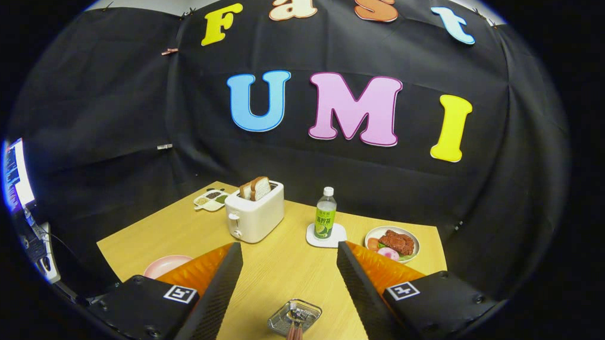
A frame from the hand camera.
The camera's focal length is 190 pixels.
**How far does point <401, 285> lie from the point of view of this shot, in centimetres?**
7.0

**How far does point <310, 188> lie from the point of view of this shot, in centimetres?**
87.6

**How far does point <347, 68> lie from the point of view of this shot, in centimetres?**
62.1

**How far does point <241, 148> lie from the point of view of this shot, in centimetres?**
92.5

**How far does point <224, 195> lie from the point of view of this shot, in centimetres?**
89.7

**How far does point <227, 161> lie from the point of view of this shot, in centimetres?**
99.2

